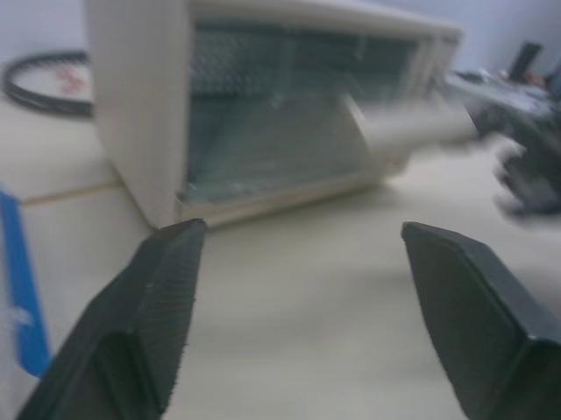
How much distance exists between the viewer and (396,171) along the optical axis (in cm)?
41.4

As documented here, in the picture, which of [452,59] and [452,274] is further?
[452,59]

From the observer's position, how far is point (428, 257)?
88mm

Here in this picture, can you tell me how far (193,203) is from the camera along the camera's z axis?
0.253 meters

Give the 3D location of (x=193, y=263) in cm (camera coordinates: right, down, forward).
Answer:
(-2.3, 1.4, 9.1)

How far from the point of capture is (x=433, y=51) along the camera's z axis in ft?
1.092

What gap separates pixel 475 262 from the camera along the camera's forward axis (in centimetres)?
7.0

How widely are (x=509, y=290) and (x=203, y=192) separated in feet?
0.733

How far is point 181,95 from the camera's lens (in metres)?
0.201

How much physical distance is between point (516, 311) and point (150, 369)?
67 millimetres

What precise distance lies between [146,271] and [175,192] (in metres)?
0.185

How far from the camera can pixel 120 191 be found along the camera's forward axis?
315 millimetres

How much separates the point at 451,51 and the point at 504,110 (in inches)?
5.06

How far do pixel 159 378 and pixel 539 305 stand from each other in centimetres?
7.2

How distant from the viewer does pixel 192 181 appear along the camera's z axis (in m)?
0.259

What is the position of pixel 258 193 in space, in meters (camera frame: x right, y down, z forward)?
(-0.019, -0.015, 0.293)

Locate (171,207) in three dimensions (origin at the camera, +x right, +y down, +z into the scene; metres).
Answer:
(-0.079, -0.003, 0.251)

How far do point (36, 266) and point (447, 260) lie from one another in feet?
0.859

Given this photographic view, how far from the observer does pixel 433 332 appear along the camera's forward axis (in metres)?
0.084
